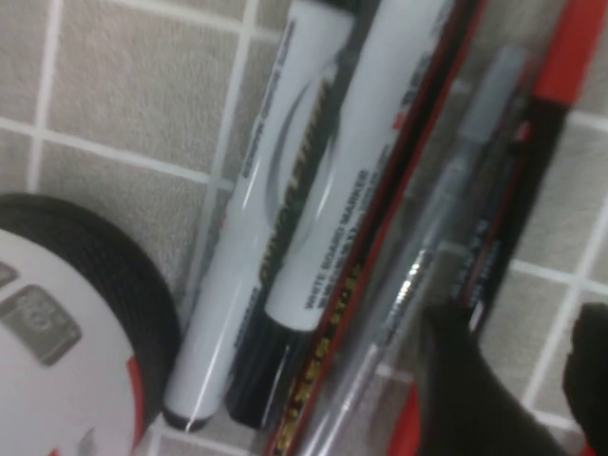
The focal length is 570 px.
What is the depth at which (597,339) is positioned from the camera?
0.108 metres

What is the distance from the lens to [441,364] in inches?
3.04

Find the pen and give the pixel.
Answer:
[502, 223]

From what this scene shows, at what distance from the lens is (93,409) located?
121 mm

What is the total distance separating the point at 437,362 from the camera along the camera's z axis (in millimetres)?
79

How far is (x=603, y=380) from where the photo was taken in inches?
4.02
